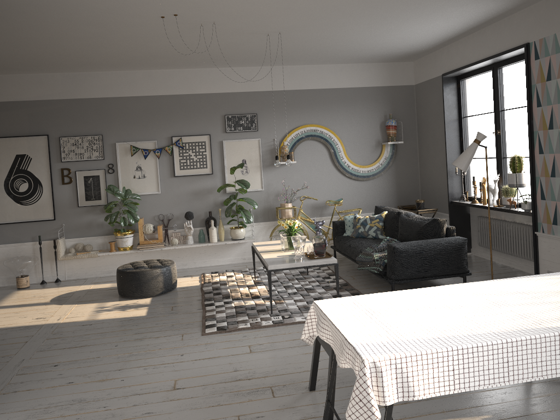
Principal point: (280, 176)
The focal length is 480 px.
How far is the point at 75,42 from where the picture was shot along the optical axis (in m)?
5.38

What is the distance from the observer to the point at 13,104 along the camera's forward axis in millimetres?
6880

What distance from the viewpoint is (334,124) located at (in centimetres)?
768

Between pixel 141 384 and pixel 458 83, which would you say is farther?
pixel 458 83

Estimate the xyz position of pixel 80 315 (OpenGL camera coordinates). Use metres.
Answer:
(-2.17, -1.51, -5.25)

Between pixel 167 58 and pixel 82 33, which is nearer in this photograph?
pixel 82 33

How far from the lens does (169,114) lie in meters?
7.25

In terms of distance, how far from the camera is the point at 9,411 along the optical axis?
3219 mm

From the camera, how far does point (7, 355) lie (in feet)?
13.9

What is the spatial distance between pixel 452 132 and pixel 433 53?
1.22 m

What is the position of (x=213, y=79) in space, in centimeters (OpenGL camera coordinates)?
(-101, 149, -734)

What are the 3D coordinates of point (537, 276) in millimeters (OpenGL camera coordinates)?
(1491, -579, -2798)

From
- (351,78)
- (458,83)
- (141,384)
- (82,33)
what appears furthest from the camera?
(351,78)

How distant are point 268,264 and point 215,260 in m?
2.72

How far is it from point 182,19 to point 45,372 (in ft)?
11.0

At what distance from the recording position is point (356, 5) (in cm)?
469

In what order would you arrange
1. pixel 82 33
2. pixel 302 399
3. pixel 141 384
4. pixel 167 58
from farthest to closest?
pixel 167 58, pixel 82 33, pixel 141 384, pixel 302 399

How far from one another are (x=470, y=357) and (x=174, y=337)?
3137mm

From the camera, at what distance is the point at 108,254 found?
22.5 ft

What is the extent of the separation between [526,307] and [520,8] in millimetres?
4004

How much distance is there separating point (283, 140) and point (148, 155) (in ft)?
6.71

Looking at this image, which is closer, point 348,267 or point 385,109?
point 348,267

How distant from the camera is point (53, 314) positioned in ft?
17.6
